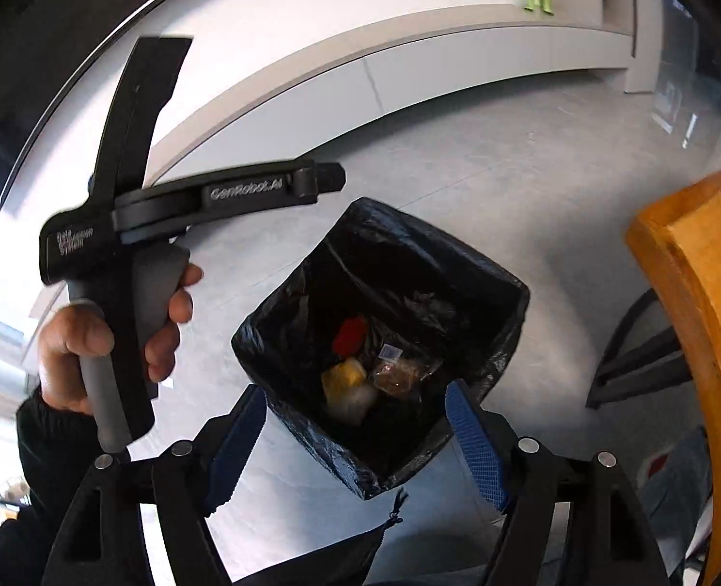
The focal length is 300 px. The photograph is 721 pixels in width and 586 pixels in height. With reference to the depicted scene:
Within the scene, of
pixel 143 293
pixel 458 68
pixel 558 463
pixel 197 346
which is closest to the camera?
pixel 558 463

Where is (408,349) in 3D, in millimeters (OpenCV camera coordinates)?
(83, 97, 508)

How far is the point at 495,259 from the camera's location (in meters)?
0.57

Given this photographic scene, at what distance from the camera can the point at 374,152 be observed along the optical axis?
83.3 centimetres

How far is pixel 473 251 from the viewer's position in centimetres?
35.0

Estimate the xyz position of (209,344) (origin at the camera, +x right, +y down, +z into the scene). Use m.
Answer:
(-0.408, 0.135, 0.722)

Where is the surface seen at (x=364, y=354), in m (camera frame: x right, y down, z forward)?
(0.007, 0.107, 0.518)

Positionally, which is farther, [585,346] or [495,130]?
[495,130]

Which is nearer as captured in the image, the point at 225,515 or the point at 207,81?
the point at 225,515

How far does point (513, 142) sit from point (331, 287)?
0.68m

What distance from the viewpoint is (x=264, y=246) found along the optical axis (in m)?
0.80

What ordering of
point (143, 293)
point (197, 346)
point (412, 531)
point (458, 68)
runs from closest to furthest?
point (143, 293)
point (412, 531)
point (458, 68)
point (197, 346)

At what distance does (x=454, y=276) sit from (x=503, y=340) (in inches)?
6.86

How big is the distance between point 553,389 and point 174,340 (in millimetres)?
554

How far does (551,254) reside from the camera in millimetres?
537

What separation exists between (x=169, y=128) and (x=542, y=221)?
1115 millimetres

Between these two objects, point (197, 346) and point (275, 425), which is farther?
point (197, 346)

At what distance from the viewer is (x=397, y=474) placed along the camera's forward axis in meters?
0.28

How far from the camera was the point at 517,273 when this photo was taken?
54.5 cm

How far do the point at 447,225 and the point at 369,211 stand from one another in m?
0.26

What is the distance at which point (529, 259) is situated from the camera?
1.799ft

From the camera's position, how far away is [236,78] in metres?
0.66

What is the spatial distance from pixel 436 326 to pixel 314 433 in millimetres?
279
